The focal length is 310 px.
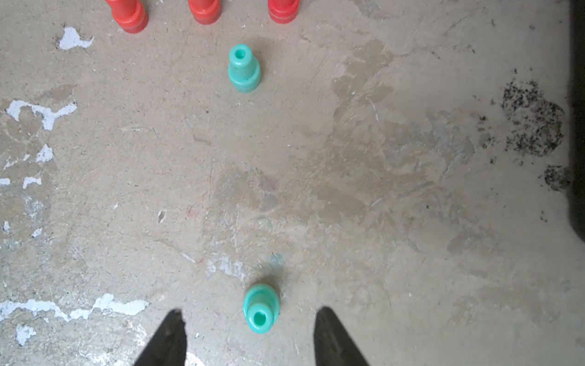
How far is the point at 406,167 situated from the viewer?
0.26 m

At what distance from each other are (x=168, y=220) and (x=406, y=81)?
218 mm

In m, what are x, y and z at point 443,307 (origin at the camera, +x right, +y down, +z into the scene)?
(0.104, 0.080, 0.250)

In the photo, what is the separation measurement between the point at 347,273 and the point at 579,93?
0.717 feet

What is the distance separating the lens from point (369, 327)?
0.797 ft

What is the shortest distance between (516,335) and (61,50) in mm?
411

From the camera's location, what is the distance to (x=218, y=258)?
23.6 cm

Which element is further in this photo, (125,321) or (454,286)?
(454,286)

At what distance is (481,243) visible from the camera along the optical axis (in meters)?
0.26

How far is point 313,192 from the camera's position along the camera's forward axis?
0.25 meters

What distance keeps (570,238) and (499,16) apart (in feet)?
0.56

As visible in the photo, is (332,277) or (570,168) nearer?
(332,277)

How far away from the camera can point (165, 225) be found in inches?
9.24

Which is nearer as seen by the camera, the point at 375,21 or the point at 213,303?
the point at 213,303

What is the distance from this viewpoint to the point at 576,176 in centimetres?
26.2

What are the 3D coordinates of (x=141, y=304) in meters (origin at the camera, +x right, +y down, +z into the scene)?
(-0.114, 0.084, 0.229)

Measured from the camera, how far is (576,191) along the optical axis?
0.855ft
